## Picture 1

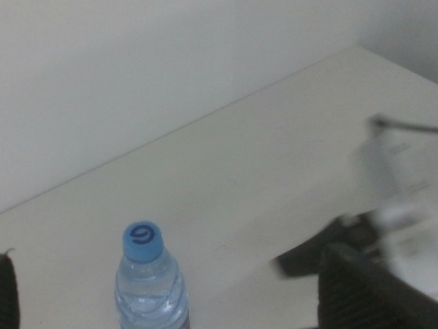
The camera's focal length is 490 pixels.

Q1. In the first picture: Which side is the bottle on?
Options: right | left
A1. left

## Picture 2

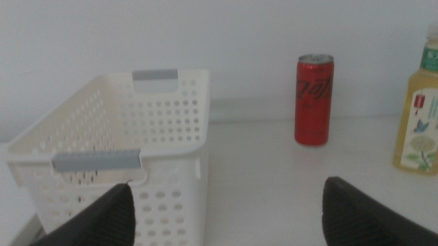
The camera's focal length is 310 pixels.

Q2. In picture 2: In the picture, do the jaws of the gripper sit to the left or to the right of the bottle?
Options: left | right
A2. left

